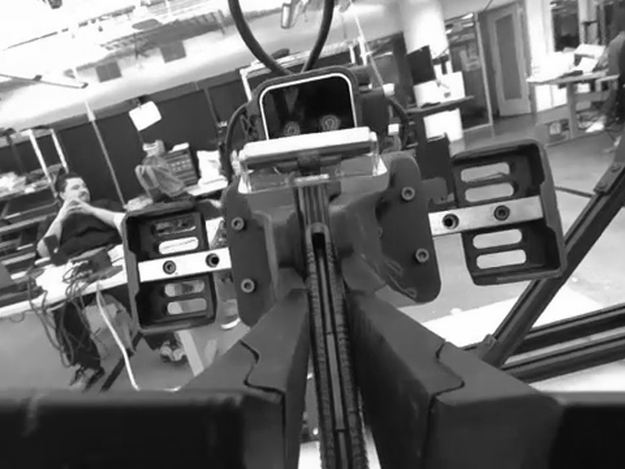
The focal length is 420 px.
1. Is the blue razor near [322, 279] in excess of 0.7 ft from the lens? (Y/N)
N
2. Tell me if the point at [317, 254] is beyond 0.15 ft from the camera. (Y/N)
Y
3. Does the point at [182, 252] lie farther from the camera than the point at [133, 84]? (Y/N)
N
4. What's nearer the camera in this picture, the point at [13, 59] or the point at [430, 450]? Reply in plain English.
The point at [430, 450] is closer.
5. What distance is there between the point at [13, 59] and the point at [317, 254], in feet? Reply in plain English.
They're about 17.0 ft apart.
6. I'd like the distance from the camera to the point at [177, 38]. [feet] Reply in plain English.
Around 14.2 ft.
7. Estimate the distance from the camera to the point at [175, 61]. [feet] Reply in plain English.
Roughly 14.2 ft from the viewpoint.
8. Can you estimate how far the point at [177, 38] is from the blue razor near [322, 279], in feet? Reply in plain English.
About 16.1 ft.
